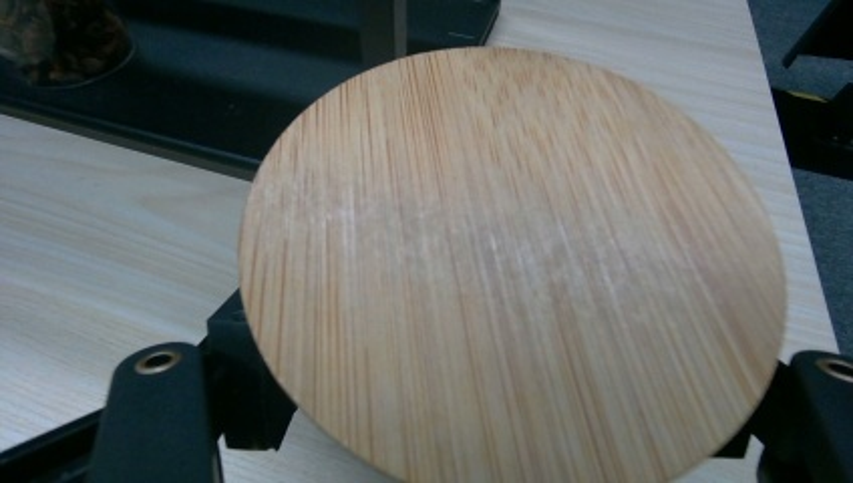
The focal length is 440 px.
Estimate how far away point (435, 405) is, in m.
0.06
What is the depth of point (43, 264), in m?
0.18
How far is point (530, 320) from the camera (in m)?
0.06
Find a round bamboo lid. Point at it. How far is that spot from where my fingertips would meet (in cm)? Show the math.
Where the fingertips would meet: at (460, 266), depth ~ 11.2 cm
Round bamboo lid: at (514, 264), depth ~ 6.7 cm
Ahead = object depth - fingertip depth = 6.7 - 11.2 = -4.5 cm
Right of the fingertips ~ 0.5 cm
Down from the fingertips ~ -0.3 cm
Total distance = sqrt(ahead**2 + right**2 + down**2) = sqrt((-4.5)**2 + 0.5**2 + (-0.3)**2) = 4.5 cm
